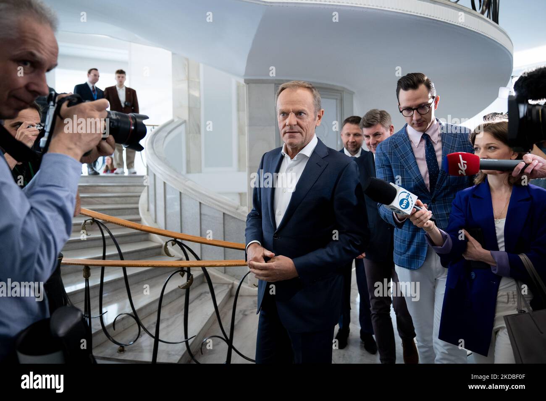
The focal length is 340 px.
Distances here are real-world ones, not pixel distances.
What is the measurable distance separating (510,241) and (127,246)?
4.14 metres

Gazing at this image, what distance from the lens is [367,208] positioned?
2.47 m

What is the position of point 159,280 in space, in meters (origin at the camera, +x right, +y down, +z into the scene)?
(-1.32, 0.93, 3.99)

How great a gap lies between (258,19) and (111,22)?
6.61 ft

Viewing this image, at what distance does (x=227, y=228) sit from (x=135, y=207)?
165 centimetres

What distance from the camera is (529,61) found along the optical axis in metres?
6.10

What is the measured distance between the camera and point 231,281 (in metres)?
4.55

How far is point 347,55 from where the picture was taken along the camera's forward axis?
15.7 feet

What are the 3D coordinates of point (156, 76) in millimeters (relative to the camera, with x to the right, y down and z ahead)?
(-3071, -3282, 9039)

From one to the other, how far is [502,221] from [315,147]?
0.82 m

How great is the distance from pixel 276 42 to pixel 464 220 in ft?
11.8

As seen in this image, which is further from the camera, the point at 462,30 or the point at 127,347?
the point at 462,30

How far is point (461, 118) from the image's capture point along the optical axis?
743 centimetres

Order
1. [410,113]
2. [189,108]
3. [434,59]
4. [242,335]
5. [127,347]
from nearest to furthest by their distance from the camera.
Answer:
[410,113], [127,347], [242,335], [434,59], [189,108]

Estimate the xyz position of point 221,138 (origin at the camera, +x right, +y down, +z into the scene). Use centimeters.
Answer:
(-112, -137, 754)

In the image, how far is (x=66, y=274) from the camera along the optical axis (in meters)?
3.36

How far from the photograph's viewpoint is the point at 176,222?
4906 mm

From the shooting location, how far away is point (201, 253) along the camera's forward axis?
469 cm

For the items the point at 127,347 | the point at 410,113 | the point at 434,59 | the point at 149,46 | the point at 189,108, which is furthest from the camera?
the point at 149,46

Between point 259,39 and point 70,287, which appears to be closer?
point 70,287

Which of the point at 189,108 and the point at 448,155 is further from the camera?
the point at 189,108

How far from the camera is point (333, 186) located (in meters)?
1.42

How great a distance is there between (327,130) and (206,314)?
12.4 feet
